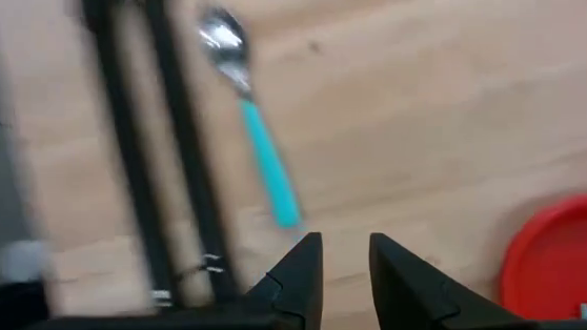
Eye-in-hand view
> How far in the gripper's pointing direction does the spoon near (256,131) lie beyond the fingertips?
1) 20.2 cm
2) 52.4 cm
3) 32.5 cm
1)
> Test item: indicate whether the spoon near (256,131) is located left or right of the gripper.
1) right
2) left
2)
